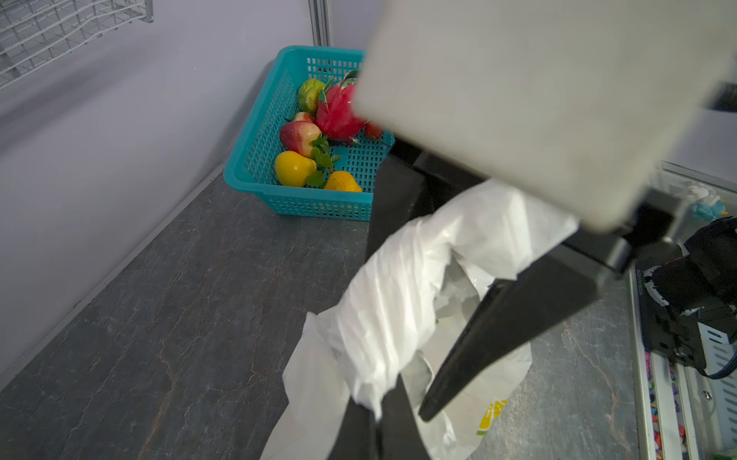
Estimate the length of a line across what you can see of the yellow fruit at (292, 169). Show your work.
Real size ≈ 5.7 cm
Endpoints: (274, 161), (307, 176)
Size in the image = sqrt((307 - 274)^2 + (176 - 161)^2) = 36 px
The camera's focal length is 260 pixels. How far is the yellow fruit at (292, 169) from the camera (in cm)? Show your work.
Depth = focal length * real size / size in the image = 260 * 5.7 / 36 = 41.2 cm
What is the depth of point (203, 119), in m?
0.452
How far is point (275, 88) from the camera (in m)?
0.459
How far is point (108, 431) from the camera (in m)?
0.290
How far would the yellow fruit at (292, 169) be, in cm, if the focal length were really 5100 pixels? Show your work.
Depth = focal length * real size / size in the image = 5100 * 5.7 / 36 = 807.5 cm
